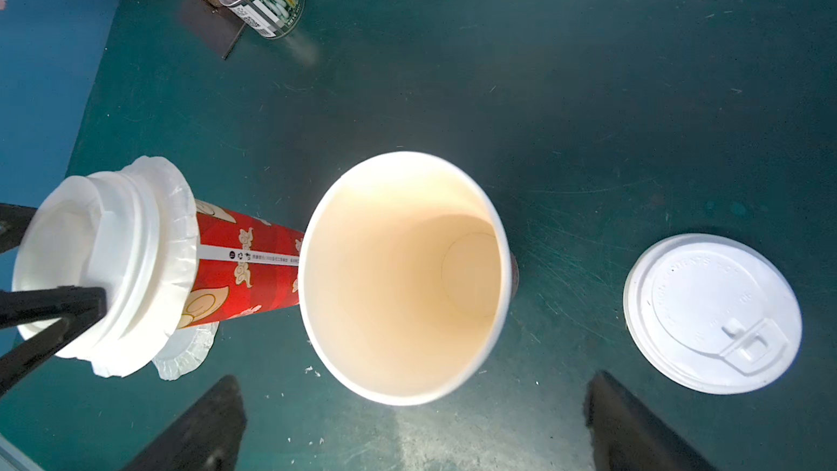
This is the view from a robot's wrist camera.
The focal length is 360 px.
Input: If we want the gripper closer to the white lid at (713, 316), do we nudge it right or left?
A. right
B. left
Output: A. right
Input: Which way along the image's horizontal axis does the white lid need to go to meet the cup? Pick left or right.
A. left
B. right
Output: A. left
